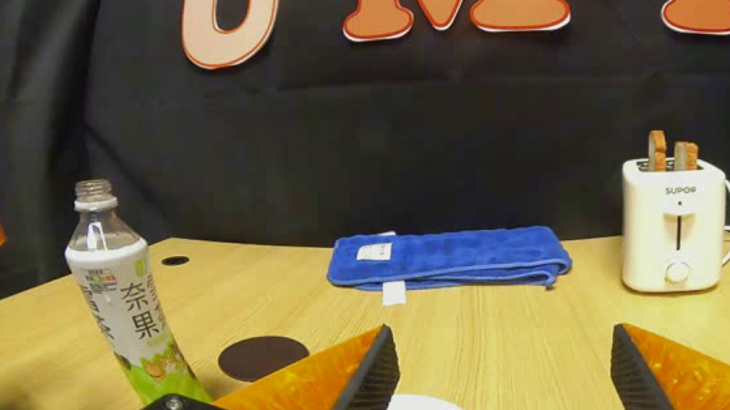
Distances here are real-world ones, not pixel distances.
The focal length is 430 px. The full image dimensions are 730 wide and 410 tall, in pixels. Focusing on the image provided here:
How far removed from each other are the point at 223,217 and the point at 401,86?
488 millimetres

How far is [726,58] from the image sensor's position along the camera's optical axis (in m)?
0.444

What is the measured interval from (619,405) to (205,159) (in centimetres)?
83.2

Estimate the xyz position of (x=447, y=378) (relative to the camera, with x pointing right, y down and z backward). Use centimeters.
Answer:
(5.8, 17.0, -32.6)

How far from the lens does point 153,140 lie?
876 millimetres

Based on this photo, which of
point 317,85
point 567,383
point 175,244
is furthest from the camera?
point 175,244

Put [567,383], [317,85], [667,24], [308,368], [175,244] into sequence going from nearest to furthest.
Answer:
1. [308,368]
2. [567,383]
3. [667,24]
4. [317,85]
5. [175,244]

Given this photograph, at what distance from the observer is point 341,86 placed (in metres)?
0.690

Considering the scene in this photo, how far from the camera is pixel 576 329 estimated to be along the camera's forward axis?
1.199 feet

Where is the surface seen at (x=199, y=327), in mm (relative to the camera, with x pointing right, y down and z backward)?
(-213, 169, -464)

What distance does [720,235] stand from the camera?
33.6 centimetres

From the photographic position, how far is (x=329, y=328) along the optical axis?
0.456 m

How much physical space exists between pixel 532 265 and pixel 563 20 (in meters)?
0.431

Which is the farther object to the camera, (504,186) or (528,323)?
(504,186)

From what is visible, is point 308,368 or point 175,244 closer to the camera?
point 308,368

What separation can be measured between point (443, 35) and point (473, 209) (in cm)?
33.3

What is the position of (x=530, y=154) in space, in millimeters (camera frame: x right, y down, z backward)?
(264, -90, -625)

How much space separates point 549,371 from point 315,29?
66.9cm

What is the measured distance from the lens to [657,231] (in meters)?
0.374

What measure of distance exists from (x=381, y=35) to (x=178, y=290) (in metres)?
0.565

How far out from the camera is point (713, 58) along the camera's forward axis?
455mm

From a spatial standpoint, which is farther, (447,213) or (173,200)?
(173,200)

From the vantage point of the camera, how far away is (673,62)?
48.8cm
